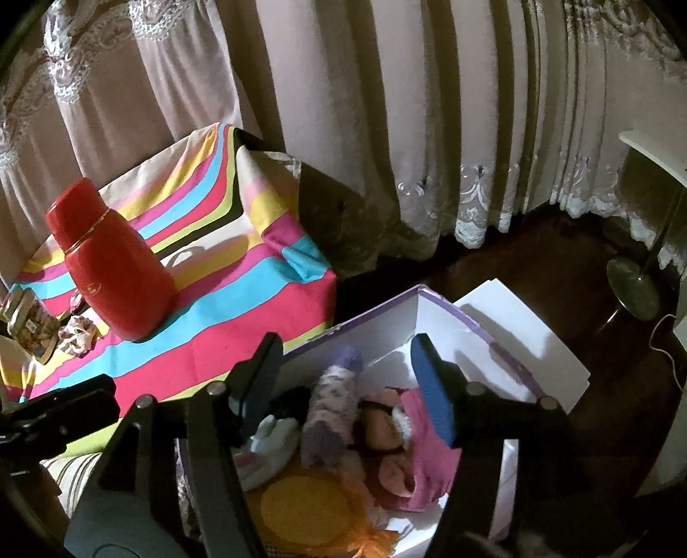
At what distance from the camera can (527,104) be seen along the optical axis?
2.199 feet

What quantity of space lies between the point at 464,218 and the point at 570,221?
3.072 ft

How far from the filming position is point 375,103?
595mm

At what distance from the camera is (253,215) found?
1.179 ft

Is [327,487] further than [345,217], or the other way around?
[345,217]

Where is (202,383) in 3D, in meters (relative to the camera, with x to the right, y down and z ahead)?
(-0.156, 0.125, 0.235)

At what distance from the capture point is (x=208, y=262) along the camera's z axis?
38.5 cm

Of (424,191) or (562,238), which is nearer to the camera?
(424,191)

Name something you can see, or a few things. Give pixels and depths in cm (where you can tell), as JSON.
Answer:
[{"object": "red thermos", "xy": [110, 265]}, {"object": "pink doll", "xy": [408, 451], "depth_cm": 19.2}, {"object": "white box", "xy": [378, 330], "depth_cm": 28.5}]

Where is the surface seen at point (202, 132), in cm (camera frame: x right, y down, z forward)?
(-36.9, -34.7, 53.9)

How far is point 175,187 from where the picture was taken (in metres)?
0.570

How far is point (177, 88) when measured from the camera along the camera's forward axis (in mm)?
423

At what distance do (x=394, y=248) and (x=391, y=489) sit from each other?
0.835m

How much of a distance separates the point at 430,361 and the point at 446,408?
0.026 metres

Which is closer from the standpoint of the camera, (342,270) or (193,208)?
(193,208)

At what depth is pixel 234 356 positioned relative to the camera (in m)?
0.255

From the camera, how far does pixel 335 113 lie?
544 millimetres

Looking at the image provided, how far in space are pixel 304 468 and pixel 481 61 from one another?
94.6 cm
